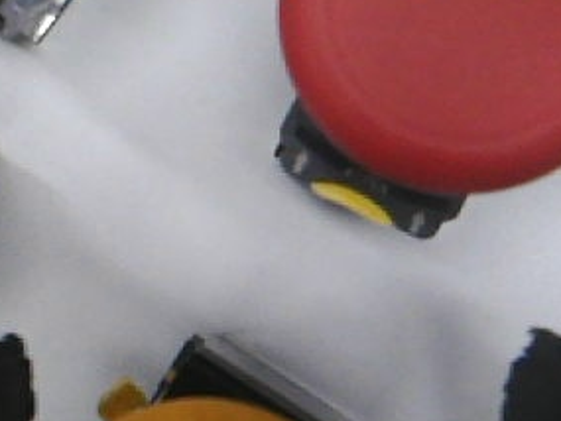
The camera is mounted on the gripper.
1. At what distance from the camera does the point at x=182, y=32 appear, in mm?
175mm from the camera.
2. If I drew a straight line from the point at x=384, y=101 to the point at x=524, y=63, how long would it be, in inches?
That's roughly 0.6in.
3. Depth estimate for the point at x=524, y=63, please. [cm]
Estimated at 9.8cm.
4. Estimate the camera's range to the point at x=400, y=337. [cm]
It's 17.2cm away.
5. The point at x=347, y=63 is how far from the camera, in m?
The camera is 0.099m from the point at x=347, y=63.
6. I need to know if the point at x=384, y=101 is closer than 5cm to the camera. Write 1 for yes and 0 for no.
0
